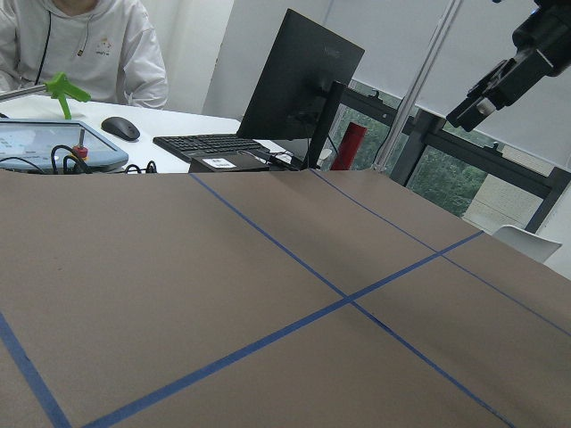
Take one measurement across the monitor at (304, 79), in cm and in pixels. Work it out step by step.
Actual size ≈ 31.3 cm
Opposite edges: (279, 139), (326, 29)
Size in the image = √((326 − 279)² + (139 − 29)²) = 120 px
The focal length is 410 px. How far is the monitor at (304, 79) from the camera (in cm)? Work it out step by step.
Depth = focal length × actual size / size in the image = 410 × 31.3 / 120 = 106.9 cm
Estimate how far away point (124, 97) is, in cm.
147.0
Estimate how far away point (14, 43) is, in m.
1.190
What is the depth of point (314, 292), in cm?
58.3
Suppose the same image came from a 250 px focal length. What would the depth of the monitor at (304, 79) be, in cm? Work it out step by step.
Depth = focal length × actual size / size in the image = 250 × 31.3 / 120 = 65.2 cm
